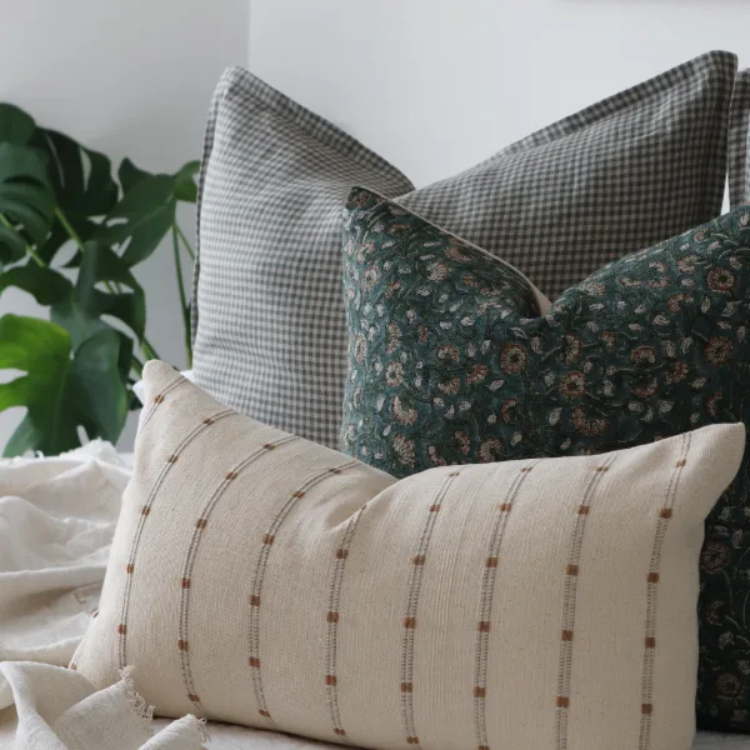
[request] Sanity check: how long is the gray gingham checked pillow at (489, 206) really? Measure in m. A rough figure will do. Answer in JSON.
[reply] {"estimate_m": 0.6}
